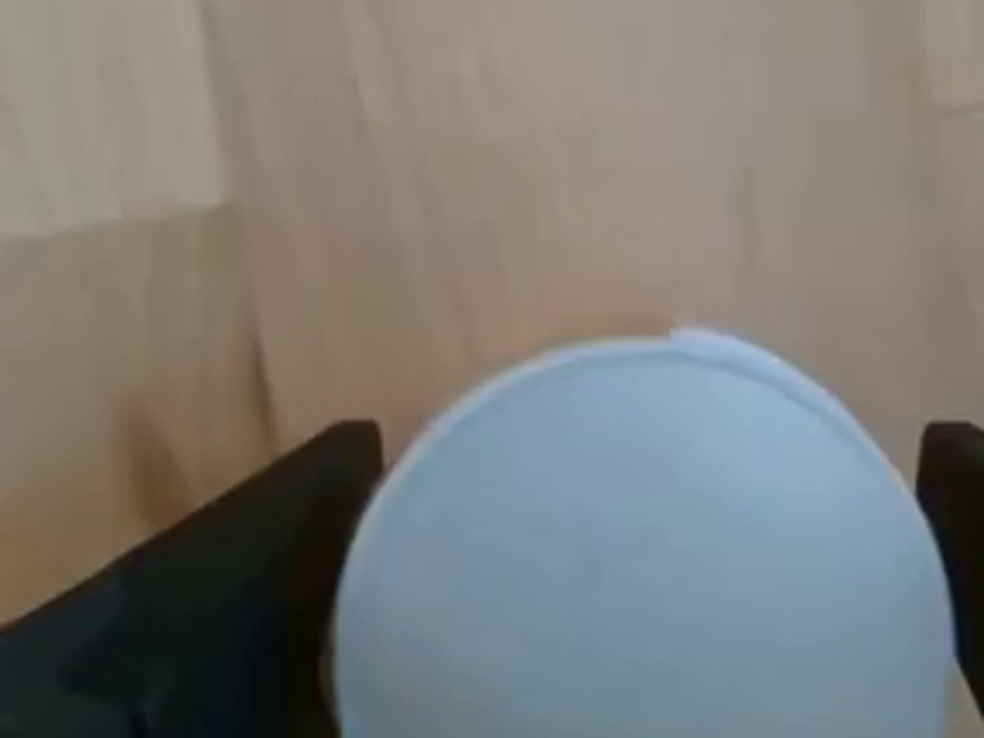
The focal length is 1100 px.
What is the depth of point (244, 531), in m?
0.078
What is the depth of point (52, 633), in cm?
6.4
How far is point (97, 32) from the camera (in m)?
0.141
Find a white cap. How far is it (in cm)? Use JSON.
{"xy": [647, 630], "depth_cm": 7.8}
